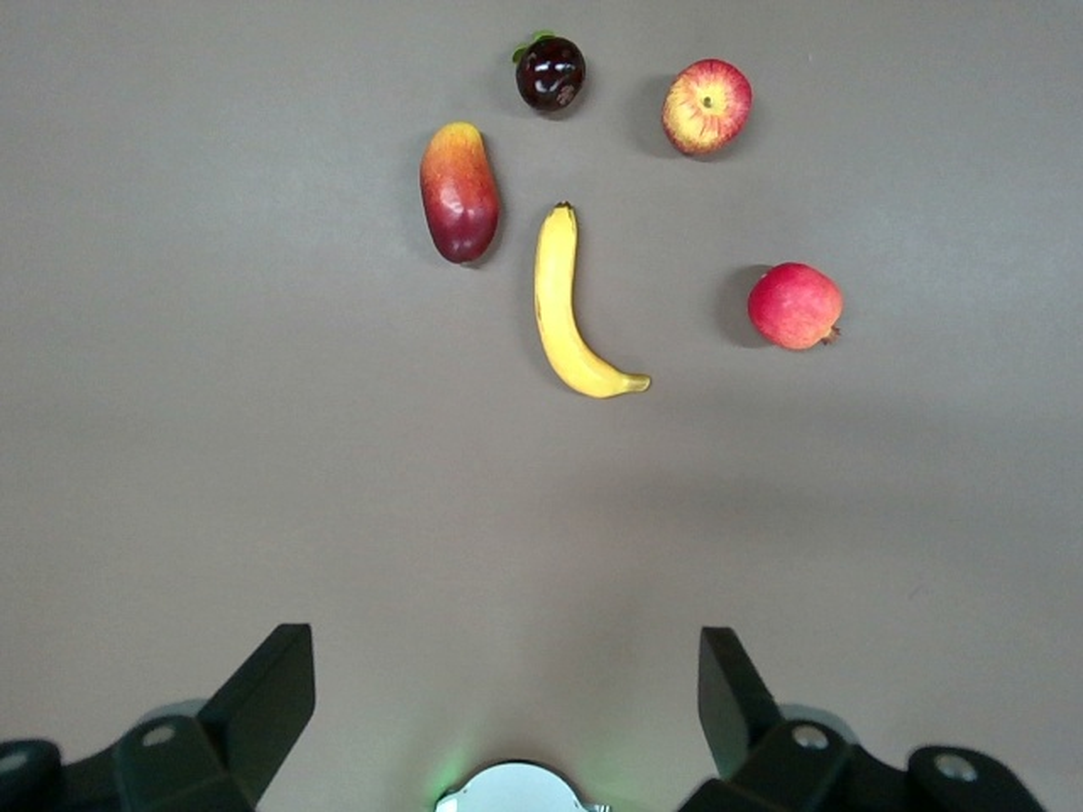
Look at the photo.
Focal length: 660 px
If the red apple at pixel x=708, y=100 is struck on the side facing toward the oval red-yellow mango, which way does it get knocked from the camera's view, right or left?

right

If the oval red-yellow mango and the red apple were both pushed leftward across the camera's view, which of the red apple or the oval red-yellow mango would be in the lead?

the oval red-yellow mango

